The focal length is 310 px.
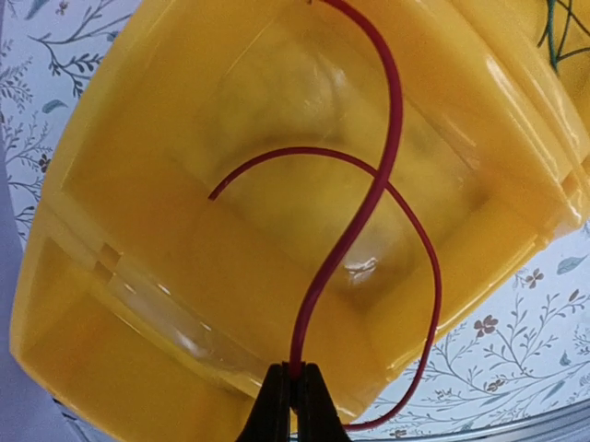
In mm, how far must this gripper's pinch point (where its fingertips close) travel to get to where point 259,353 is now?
15

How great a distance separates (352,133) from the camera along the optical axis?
0.14 metres

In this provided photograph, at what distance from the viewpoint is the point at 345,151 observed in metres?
0.14

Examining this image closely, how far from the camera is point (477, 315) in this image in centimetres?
17.3

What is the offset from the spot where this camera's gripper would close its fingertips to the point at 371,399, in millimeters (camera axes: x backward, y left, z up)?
(-28, -35, -30)

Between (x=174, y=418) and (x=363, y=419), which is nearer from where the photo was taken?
(x=174, y=418)

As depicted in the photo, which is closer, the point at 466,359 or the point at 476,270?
the point at 476,270

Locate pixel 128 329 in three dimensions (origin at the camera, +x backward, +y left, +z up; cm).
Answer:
(-18.6, 11.1, -7.7)

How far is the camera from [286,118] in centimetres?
14.2

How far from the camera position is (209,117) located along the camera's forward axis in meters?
0.14

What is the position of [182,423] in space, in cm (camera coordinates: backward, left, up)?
(-16.5, 7.1, -13.3)

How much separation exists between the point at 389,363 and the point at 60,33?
263 mm

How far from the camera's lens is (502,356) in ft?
0.61

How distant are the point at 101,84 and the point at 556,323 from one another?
0.30 metres

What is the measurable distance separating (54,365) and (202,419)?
0.10 m

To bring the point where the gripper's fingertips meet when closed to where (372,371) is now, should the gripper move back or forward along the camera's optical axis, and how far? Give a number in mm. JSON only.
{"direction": "forward", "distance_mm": 39}

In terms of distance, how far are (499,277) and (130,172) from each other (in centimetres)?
16.1

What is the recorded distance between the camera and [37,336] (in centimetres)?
12.7

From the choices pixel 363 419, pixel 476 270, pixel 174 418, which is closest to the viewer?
pixel 476 270

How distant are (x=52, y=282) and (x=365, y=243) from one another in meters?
0.15

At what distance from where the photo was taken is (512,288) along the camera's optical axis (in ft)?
0.54

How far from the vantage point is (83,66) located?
14.0cm

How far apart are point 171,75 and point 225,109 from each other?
5.1 centimetres

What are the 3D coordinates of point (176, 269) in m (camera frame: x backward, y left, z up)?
(-0.099, 0.039, -0.018)

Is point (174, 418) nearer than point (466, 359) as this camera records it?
Yes

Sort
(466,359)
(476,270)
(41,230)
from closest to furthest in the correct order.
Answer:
(41,230) < (476,270) < (466,359)

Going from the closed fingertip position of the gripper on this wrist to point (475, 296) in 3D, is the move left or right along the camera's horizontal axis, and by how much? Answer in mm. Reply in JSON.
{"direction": "right", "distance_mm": 81}
